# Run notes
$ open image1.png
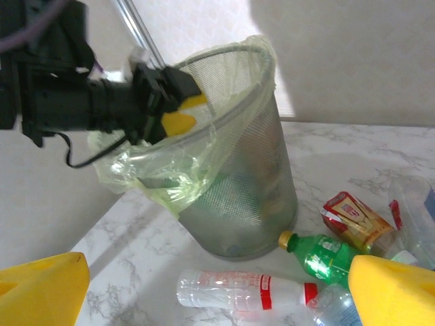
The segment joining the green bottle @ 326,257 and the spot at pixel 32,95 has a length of 38.0 centimeters.
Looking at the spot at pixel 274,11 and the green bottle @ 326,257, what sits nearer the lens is the green bottle @ 326,257.
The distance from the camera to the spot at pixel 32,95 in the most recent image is 23.7 centimeters.
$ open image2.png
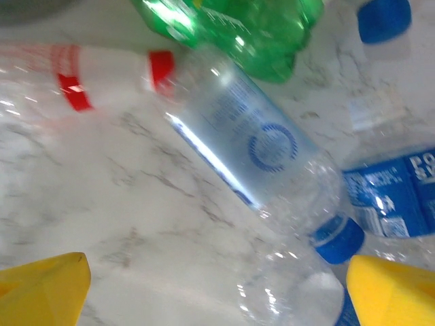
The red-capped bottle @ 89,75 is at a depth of 17.7 centimeters.
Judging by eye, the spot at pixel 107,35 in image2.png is 21.7 centimeters from the camera.
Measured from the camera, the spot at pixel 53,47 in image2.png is 17.3 centimeters away.
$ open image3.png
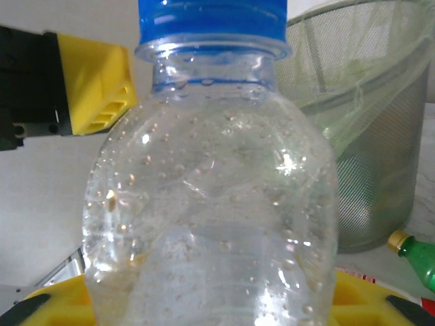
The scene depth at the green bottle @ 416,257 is 32.3 centimeters.
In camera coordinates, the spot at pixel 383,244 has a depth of 37.5 centimeters.
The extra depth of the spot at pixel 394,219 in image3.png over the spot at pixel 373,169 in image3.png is 7.2 centimeters.
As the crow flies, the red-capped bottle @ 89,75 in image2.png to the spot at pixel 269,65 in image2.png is 12.0 centimeters.
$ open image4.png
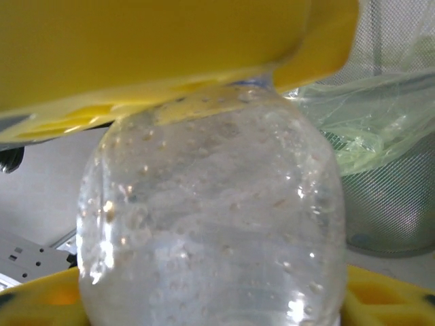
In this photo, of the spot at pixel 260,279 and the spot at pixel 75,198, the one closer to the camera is the spot at pixel 260,279.
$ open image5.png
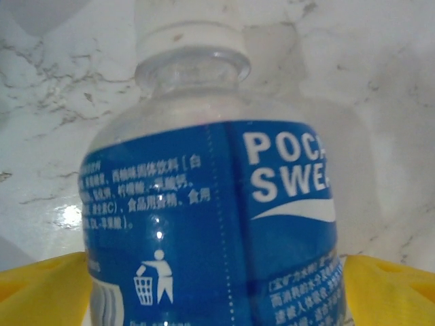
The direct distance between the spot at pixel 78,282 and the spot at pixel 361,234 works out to 10.2 centimeters.
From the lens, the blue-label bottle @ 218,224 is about 6.0 centimeters away.
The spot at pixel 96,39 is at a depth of 11.2 centimeters.
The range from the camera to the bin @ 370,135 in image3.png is 24.0 centimeters.
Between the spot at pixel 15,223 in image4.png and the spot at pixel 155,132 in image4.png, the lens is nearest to the spot at pixel 155,132 in image4.png.
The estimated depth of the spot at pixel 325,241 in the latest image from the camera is 7.1 centimeters.
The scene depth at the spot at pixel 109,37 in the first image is 74.4 centimeters.
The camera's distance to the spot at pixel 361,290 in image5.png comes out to 8.3 centimeters.
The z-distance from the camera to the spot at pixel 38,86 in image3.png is 15.9 centimeters.
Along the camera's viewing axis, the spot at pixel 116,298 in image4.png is 6.1 centimeters out.
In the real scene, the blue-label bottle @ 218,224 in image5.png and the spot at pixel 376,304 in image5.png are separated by 5.5 centimeters, point to point.
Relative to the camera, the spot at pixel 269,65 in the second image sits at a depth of 17.4 centimeters.
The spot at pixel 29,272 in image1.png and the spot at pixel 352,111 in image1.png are 66.7 centimeters apart.
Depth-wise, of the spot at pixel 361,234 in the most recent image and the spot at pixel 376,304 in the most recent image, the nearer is the spot at pixel 376,304 in the most recent image.
